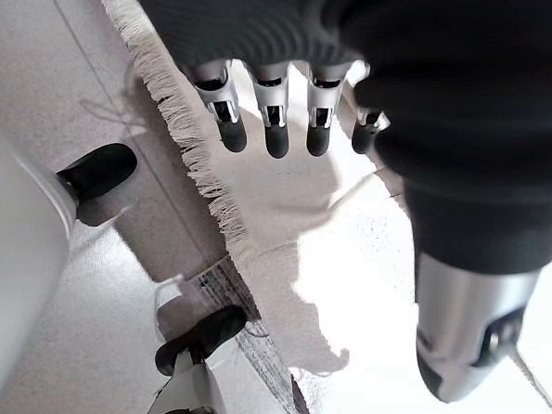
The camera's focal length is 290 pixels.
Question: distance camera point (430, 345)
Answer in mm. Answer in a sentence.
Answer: Point (430, 345) is at a depth of 83mm.

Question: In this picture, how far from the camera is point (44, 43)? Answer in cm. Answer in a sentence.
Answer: The estimated depth of point (44, 43) from the camera is 67.1cm.

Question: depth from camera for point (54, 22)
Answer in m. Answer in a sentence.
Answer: From the viewpoint of this photo, point (54, 22) is 0.669m away.

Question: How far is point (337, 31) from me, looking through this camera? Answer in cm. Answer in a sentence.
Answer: The estimated depth of point (337, 31) from the camera is 6.9cm.

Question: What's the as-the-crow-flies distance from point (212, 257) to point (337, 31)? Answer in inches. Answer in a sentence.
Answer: The distance from point (212, 257) to point (337, 31) is 23.5in.

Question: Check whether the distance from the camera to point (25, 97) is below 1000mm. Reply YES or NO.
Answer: YES

